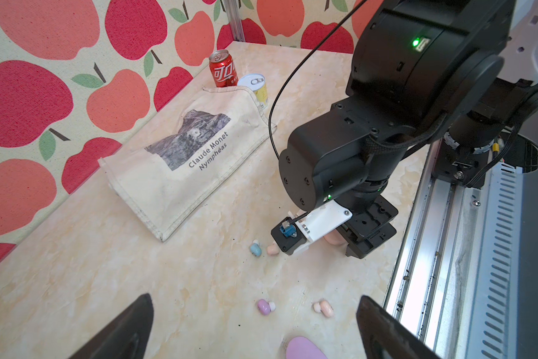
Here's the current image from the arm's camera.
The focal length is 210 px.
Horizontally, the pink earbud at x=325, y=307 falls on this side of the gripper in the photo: right
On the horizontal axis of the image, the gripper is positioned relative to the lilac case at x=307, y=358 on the left.
